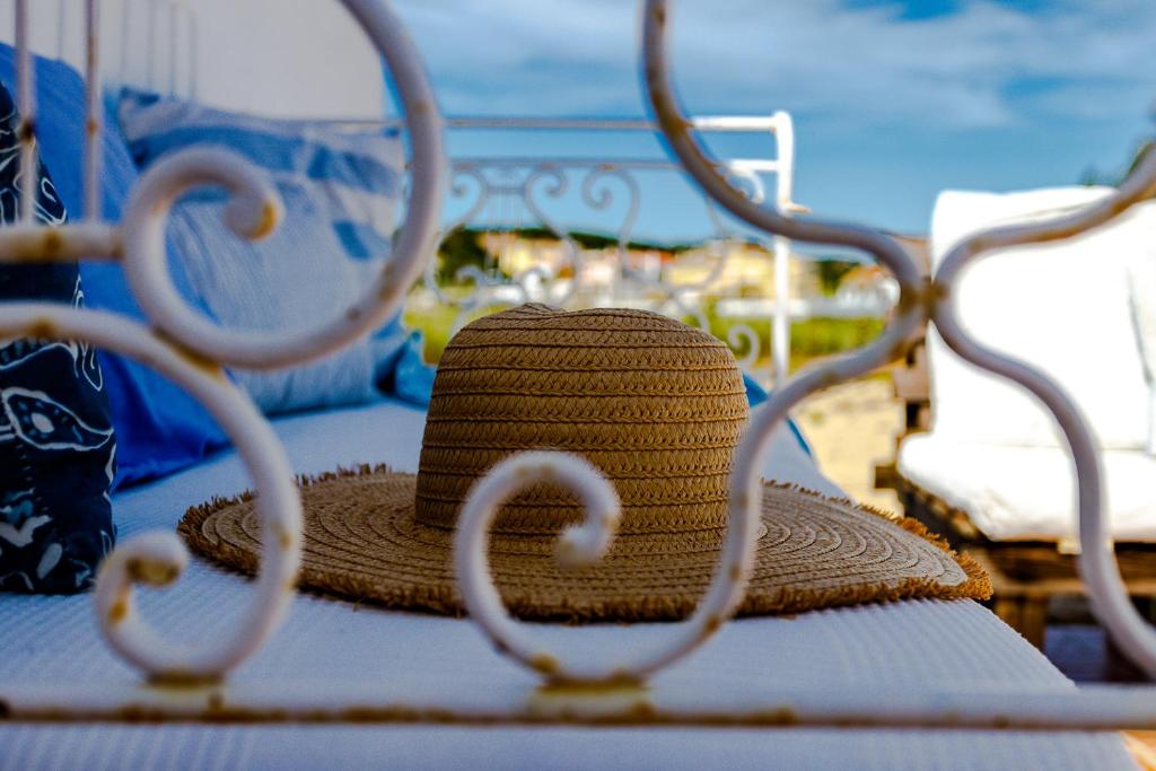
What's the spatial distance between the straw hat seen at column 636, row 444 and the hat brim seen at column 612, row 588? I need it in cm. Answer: Roughly 12 cm
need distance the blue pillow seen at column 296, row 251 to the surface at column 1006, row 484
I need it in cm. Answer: Roughly 64 cm
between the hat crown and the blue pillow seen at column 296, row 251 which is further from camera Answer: The blue pillow
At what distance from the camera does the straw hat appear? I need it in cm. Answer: Roughly 85 cm
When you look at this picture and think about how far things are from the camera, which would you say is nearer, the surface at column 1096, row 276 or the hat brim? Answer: The hat brim
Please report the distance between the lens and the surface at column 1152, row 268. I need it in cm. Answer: Roughly 148 cm
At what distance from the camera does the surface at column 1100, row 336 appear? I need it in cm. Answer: Roughly 149 cm
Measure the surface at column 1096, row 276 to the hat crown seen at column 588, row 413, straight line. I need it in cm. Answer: Roughly 84 cm
